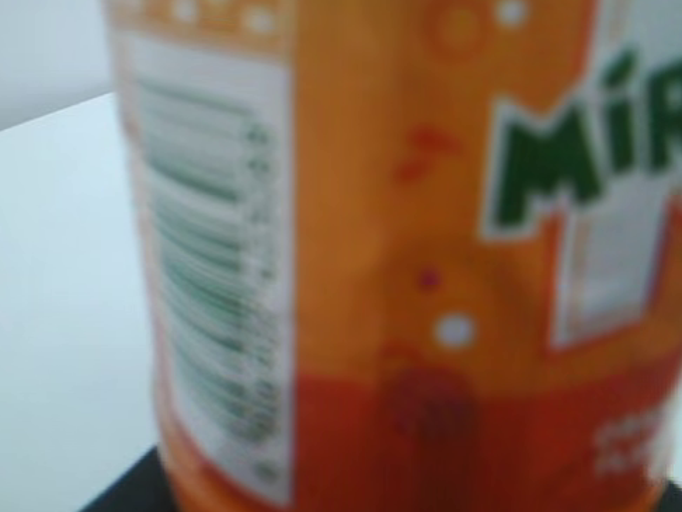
(1) What's the z-distance of the surface at <45, 282> from the camera? Tell me briefly.
Solution: About 0.300 m.
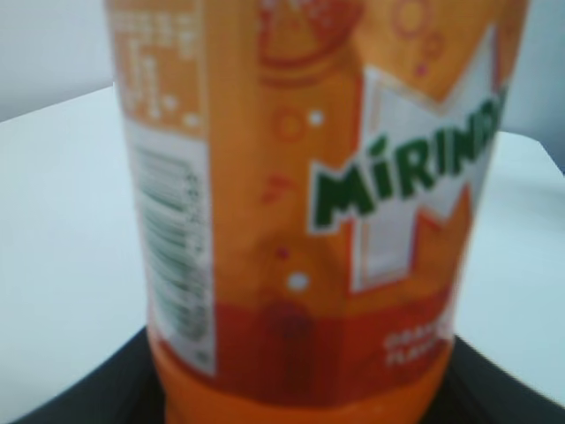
(2) What's the z-distance of the surface at <118, 255> from the camera? Tell me briefly.
Solution: About 0.274 m.
